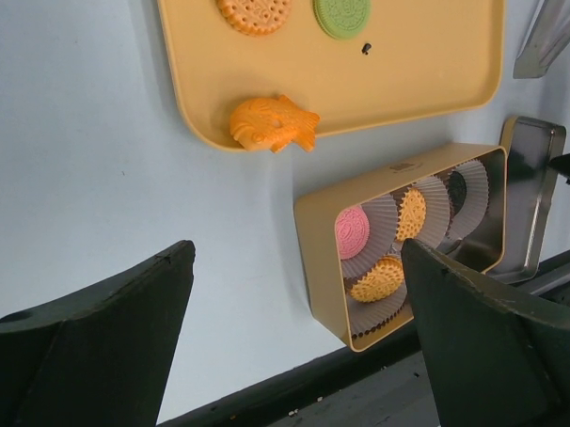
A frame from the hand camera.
**Question:** After img = np.fliplr(img), which side of the pink cookie at pixel (351, 222) is the orange cookie at pixel (255, 3) on, right or left?
**Answer:** Right

**Question:** Viewed upside down, would the orange cookie at pixel (255, 3) look lower in the photo than the pink cookie at pixel (351, 222)?
**Answer:** Yes

**Question:** If the photo were read like a map with north at the top, which of the orange cookie at pixel (255, 3) or the pink cookie at pixel (351, 222) would be further south?
**Answer:** The pink cookie

**Question:** To tow the pink cookie at pixel (351, 222) farther from the orange cookie at pixel (255, 3), which way should the robot drag it, right or left?
**Answer:** Right

